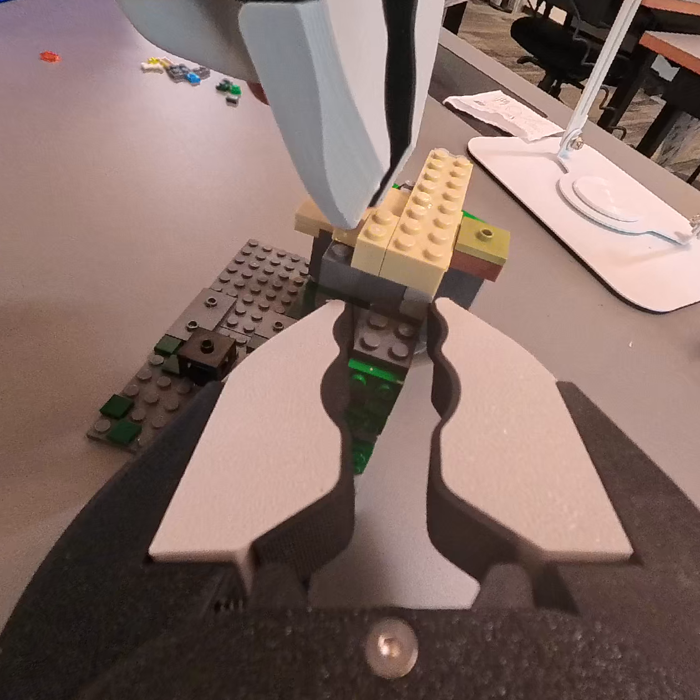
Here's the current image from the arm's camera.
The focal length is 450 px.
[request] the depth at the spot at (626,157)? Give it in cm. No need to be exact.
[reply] 45 cm.
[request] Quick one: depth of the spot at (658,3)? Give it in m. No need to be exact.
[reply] 1.25 m.
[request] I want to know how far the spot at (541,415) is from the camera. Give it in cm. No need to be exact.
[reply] 8 cm.
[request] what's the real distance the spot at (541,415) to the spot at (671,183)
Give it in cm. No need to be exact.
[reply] 50 cm.
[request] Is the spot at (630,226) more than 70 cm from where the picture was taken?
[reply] No.
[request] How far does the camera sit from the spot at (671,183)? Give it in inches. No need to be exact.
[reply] 17 in.
